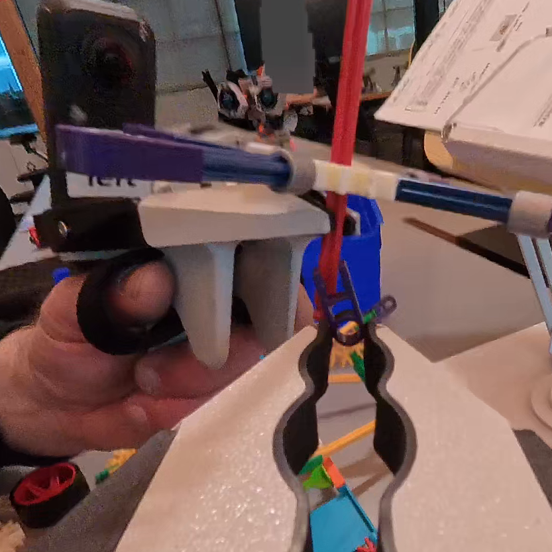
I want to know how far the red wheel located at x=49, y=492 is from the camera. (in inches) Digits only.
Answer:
13.8
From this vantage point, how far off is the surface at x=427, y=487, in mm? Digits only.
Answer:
75
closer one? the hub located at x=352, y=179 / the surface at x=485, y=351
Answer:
hub located at x=352, y=179
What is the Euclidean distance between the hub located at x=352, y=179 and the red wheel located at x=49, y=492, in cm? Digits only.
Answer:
31.8
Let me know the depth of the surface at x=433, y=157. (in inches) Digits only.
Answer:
15.1
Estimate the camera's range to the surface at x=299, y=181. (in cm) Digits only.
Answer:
13.6
